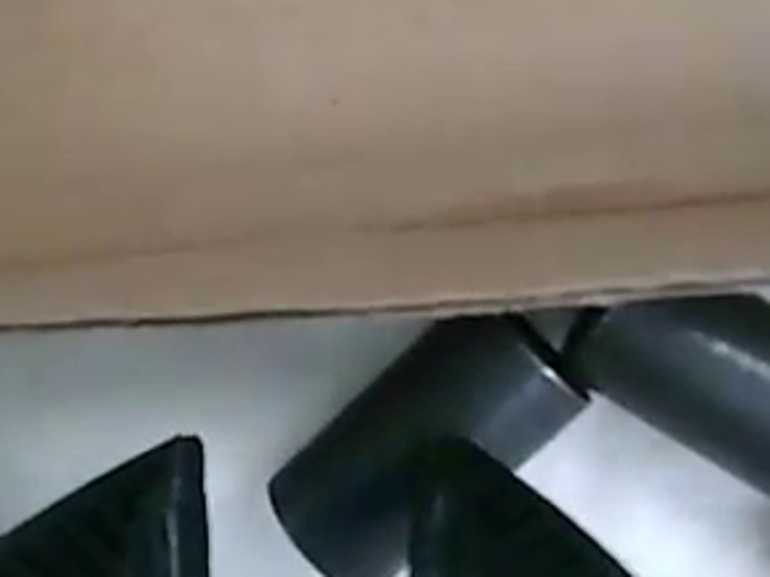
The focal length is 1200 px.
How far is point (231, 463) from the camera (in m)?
0.15
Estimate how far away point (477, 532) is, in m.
0.11
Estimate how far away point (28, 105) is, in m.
0.15
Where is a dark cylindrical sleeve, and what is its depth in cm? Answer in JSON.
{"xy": [431, 426], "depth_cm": 13.5}
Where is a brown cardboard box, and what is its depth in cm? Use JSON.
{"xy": [204, 268], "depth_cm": 13.2}
